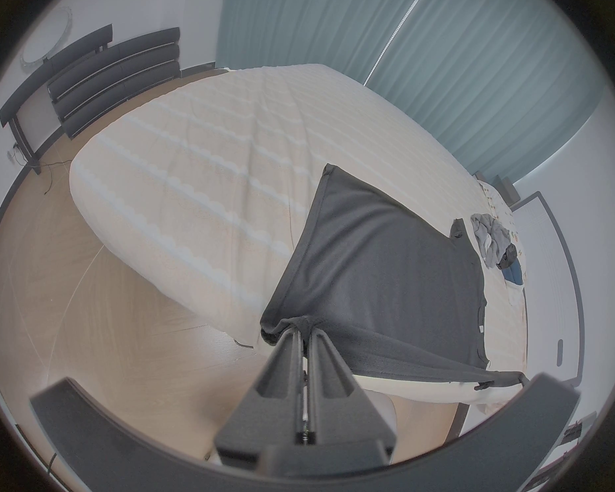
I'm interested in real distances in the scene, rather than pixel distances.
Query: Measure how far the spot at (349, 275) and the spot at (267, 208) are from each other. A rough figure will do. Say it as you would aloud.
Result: Fifteen centimetres.
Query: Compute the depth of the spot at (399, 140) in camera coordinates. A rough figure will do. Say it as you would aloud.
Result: Fifty-six centimetres.
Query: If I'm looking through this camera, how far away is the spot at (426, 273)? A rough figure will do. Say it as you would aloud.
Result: Thirty centimetres.
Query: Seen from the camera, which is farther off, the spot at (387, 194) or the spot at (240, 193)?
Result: The spot at (387, 194).
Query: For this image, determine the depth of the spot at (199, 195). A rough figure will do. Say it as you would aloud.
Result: Twenty-one centimetres.
